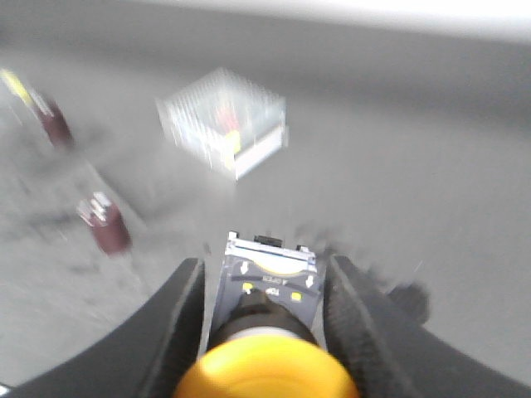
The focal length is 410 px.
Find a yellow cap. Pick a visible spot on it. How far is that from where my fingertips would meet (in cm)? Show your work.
Where the fingertips would meet: at (264, 288), depth ≈ 12.0 cm
Yellow cap: at (253, 366), depth ≈ 8.0 cm
Forward = object depth - fingertip depth = 8.0 - 12.0 = -4.0 cm
Right of the fingertips ≈ -0.2 cm
Down from the fingertips ≈ 0.5 cm
Distance = √(forward² + right² + down²) = √((-4.0)² + (-0.2)² + 0.5²) = 4.0 cm
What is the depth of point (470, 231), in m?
0.424
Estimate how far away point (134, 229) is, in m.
0.425
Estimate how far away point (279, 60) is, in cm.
70.9
